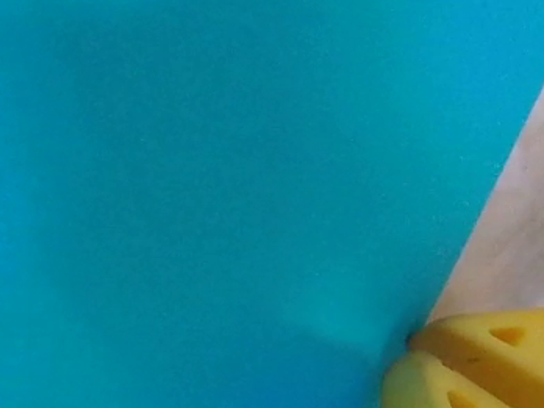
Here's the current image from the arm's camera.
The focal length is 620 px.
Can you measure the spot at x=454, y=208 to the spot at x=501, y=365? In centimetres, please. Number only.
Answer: 3.0
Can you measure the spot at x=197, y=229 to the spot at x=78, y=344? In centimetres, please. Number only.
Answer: 2.0
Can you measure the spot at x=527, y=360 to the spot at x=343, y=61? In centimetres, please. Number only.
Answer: 6.9
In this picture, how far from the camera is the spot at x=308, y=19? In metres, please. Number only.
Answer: 0.075
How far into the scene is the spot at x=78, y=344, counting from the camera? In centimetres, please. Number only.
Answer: 7.2
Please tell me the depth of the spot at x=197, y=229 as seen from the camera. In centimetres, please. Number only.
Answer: 7.7
